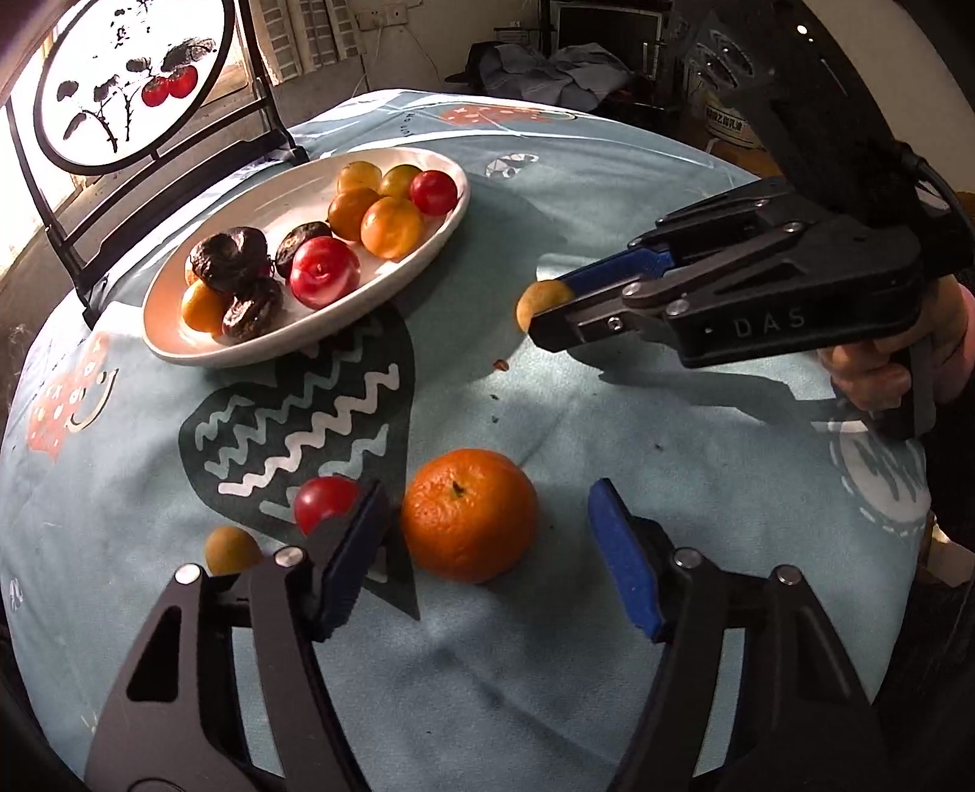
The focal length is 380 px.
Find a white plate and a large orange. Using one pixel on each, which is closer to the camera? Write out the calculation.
White plate: pixel (299, 196), depth ≈ 28.8 cm
Large orange: pixel (468, 521), depth ≈ 10.1 cm
Comparison: 10.1 < 28.8
Answer: large orange
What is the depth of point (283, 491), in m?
0.142
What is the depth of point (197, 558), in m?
0.121
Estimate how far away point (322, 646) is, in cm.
10.4
